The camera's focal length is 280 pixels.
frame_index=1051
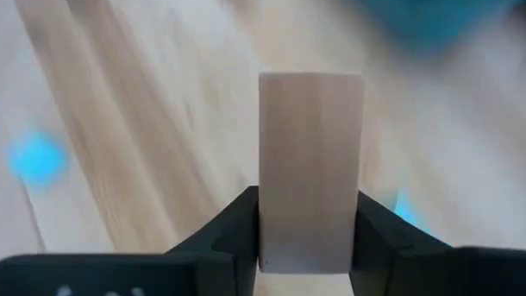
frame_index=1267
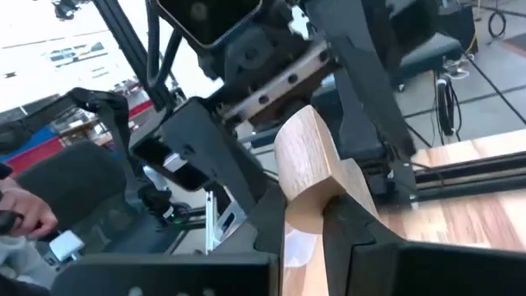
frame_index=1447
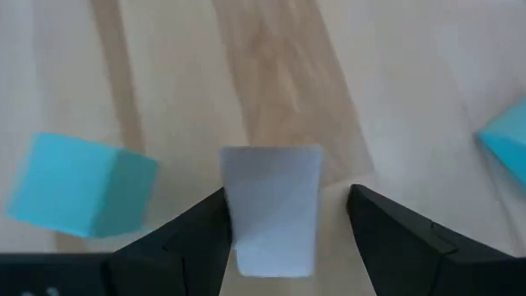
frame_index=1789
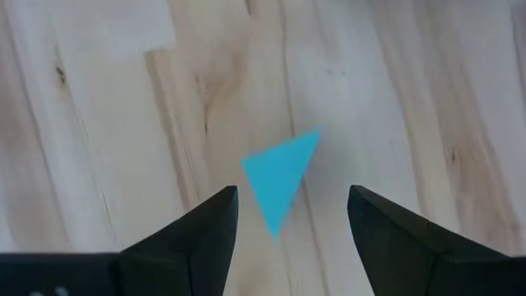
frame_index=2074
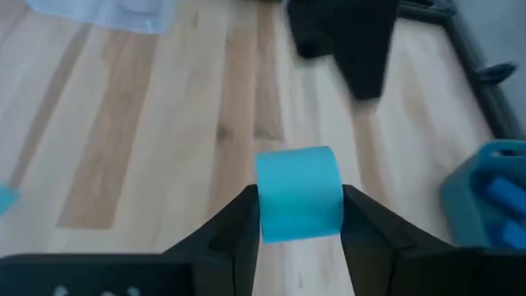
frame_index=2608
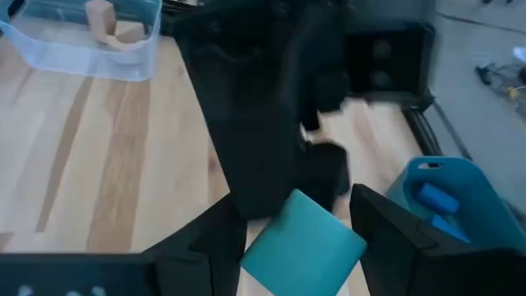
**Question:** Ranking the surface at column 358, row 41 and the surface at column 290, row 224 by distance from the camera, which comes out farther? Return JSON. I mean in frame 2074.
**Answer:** {"value": "surface at column 358, row 41"}

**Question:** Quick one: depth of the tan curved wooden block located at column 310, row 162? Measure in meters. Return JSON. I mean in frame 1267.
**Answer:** {"value_m": 0.096}

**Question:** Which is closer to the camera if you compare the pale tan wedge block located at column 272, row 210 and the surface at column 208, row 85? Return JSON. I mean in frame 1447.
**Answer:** {"value": "pale tan wedge block located at column 272, row 210"}

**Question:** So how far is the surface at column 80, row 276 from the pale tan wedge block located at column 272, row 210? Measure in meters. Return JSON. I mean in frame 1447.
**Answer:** {"value_m": 0.061}

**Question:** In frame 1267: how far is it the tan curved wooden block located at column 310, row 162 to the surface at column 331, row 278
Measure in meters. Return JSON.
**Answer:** {"value_m": 0.037}

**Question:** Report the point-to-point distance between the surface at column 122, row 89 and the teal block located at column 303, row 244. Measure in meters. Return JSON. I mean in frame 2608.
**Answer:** {"value_m": 0.455}

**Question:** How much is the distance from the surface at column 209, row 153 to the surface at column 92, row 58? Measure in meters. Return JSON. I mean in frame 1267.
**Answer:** {"value_m": 4.367}

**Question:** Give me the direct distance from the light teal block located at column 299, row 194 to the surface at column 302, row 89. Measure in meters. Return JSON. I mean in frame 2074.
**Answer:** {"value_m": 0.313}

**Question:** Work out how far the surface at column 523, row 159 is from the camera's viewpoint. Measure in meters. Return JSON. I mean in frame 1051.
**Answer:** {"value_m": 0.214}

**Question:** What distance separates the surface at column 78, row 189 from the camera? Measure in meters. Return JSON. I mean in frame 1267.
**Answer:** {"value_m": 1.595}

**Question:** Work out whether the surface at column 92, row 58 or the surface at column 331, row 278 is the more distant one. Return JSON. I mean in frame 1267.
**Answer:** {"value": "surface at column 92, row 58"}

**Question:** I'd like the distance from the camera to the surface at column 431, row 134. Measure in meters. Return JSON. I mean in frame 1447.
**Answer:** {"value_m": 0.110}

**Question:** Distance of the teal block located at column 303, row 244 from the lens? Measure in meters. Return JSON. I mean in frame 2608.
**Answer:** {"value_m": 0.080}

